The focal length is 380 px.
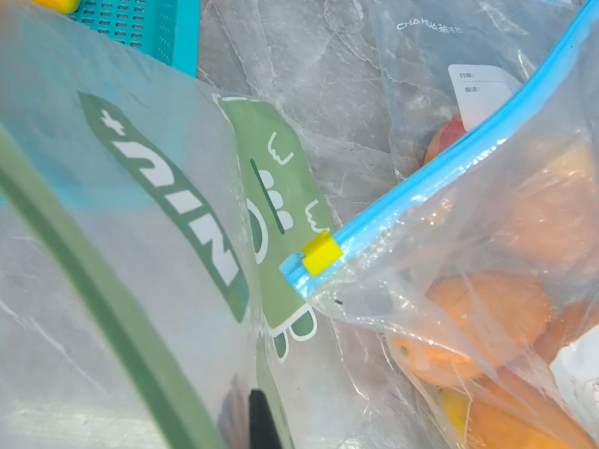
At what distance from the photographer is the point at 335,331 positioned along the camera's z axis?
1.137 ft

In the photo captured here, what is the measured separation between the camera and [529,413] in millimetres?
255

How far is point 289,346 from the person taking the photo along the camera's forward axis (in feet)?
1.08

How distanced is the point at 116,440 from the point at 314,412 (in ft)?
0.52

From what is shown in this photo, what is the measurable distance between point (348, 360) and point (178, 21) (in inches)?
11.23

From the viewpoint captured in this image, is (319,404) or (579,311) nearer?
(579,311)

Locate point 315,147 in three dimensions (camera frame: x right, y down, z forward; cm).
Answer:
(1.3, -7.0, 36.9)

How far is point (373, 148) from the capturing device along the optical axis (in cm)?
38.8

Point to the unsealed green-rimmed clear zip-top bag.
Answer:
(67,333)

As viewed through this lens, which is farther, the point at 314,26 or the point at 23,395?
the point at 314,26

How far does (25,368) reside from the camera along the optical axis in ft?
0.89

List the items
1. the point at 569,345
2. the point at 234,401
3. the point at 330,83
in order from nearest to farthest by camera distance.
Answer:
the point at 234,401 → the point at 569,345 → the point at 330,83

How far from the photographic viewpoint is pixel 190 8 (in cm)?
24.2

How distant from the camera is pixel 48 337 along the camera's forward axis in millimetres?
277

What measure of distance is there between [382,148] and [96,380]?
1.049 ft

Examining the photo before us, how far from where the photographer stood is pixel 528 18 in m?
0.47

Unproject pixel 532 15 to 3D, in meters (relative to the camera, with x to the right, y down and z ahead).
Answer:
(0.270, -0.231, 0.475)

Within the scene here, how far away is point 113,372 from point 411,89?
0.38 meters
